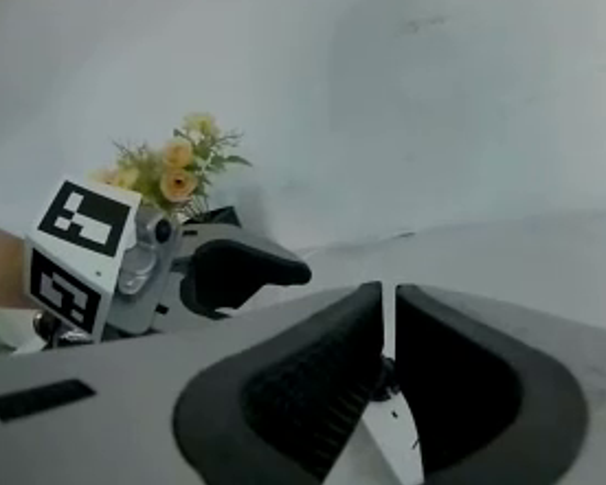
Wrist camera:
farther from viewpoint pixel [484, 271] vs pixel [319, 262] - Pixel [319, 262]
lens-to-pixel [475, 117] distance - 40.8 cm
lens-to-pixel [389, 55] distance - 42.0 cm
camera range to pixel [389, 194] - 52.4 cm
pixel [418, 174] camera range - 48.8 cm
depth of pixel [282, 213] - 63.5 cm
